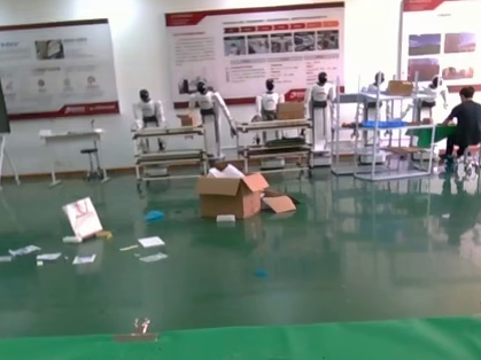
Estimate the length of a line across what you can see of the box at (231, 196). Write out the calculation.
True size ≈ 58.7 cm
Endpoints: (200, 198), (260, 195)
Size in pixels = √((260 - 200)² + (198 - 195)²) = 60 px
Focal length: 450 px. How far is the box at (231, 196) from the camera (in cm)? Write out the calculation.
Distance from the camera = focal length × true size / size in pixels = 450 × 58.7 / 60 = 440.2 cm
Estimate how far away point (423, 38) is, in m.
6.165
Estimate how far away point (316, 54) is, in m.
6.340
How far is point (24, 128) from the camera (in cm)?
625.9
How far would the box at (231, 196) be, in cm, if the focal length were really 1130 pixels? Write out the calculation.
Distance from the camera = focal length × true size / size in pixels = 1130 × 58.7 / 60 = 1105.5 cm
